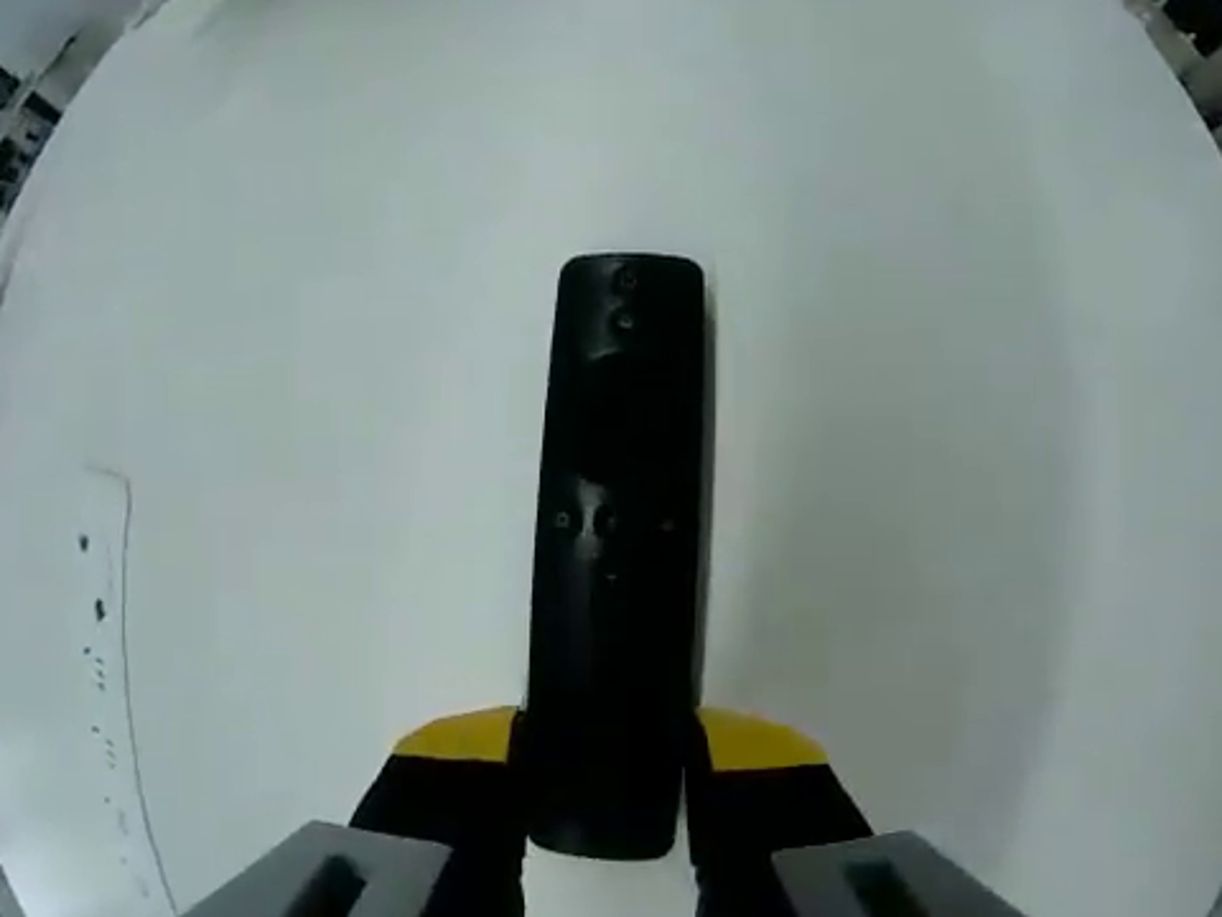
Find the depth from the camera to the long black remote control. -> 10.5 centimeters.
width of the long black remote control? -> 3.6 centimeters.
